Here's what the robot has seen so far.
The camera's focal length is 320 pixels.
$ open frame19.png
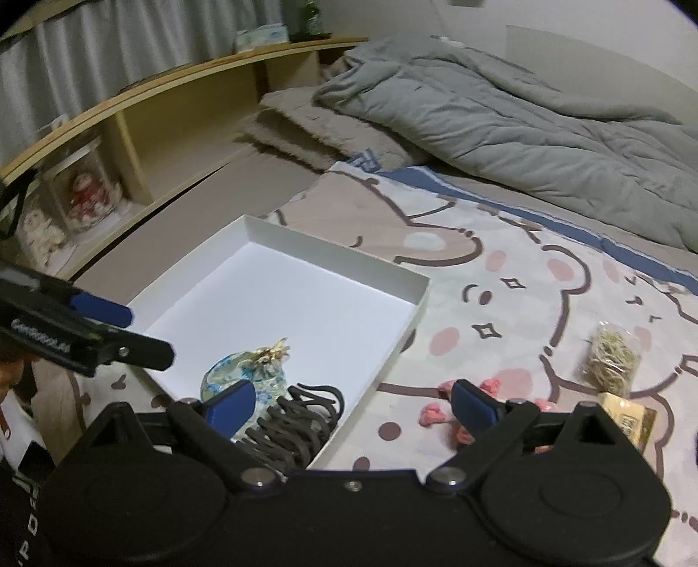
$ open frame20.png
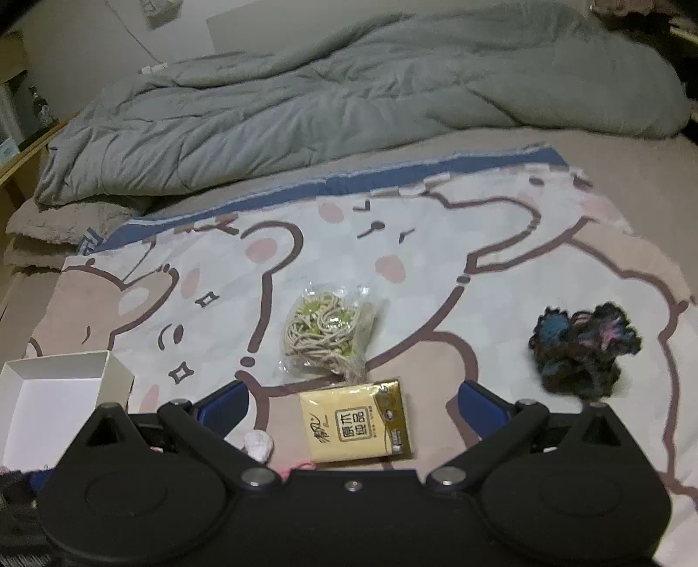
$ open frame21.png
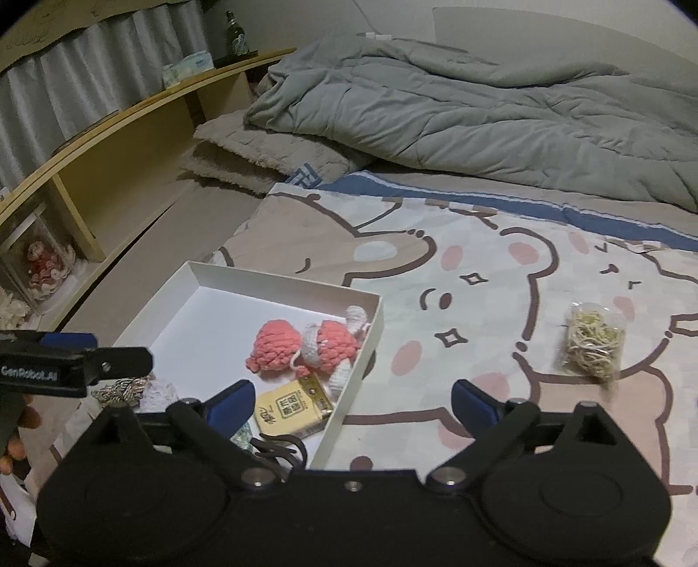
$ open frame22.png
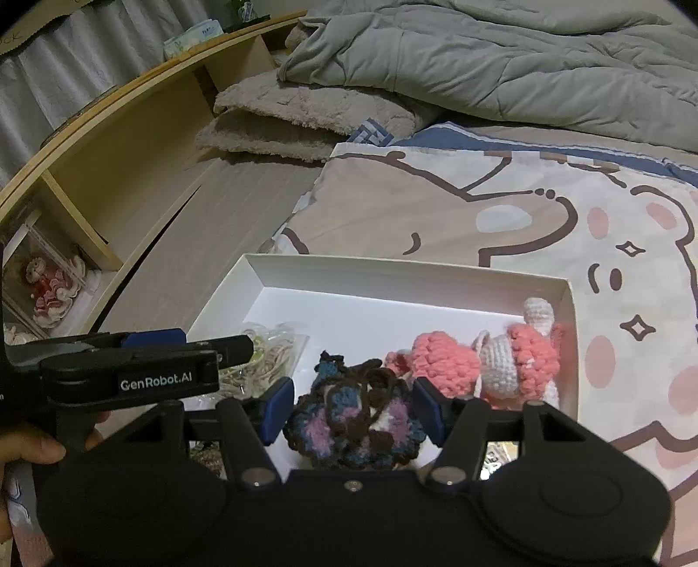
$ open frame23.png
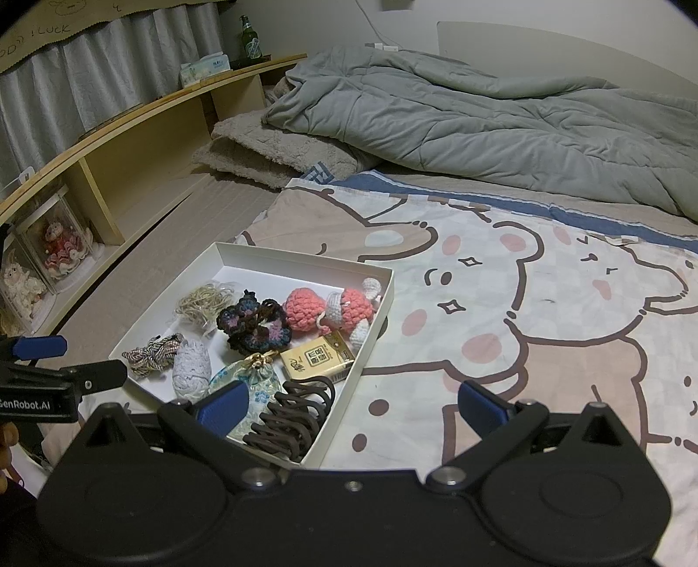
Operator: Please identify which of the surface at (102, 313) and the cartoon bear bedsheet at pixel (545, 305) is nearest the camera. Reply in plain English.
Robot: The cartoon bear bedsheet at pixel (545, 305) is closer to the camera.
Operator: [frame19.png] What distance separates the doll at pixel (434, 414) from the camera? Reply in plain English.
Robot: It's about 28.0 centimetres away.
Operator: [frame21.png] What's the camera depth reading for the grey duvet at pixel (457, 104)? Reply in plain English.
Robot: Roughly 61.9 centimetres.
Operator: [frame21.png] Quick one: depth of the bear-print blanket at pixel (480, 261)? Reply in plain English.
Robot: 41.6 centimetres.
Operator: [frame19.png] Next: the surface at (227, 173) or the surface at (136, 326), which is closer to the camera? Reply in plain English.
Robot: It looks like the surface at (136, 326) is nearer.
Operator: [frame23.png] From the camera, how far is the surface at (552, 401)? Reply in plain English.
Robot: The depth is 29.0 centimetres.
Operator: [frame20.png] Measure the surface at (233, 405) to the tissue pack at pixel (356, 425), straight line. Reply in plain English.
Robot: Roughly 11.8 centimetres in a straight line.
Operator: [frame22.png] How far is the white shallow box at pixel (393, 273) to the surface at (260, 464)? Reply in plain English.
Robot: Roughly 23.2 centimetres in a straight line.
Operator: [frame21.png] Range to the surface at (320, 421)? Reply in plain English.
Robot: I'd estimate 28.3 centimetres.
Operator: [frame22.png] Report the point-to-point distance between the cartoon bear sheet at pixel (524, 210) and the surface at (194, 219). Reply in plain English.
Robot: Approximately 54.9 centimetres.
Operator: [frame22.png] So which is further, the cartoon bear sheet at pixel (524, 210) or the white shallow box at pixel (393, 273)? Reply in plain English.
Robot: I think the cartoon bear sheet.
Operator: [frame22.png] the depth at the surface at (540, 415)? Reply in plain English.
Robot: Somewhere near 7.6 centimetres.
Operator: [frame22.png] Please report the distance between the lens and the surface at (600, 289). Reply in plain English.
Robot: Somewhere near 23.7 centimetres.
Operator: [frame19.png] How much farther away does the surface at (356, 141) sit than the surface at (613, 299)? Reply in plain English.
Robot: The surface at (356, 141) is 30.3 centimetres farther back.
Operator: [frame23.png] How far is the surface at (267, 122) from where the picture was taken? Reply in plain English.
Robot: Estimated at 70.3 centimetres.
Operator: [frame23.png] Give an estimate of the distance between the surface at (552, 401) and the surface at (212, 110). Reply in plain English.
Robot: I get 137.3 centimetres.
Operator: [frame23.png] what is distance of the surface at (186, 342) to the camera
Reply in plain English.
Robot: Looks like 35.6 centimetres.
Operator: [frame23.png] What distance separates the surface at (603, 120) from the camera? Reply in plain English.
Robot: It's about 60.1 centimetres away.
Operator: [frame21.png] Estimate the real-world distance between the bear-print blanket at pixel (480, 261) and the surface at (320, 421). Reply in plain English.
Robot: They're about 29.0 centimetres apart.
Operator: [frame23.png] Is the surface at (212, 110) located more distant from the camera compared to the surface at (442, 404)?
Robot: Yes.
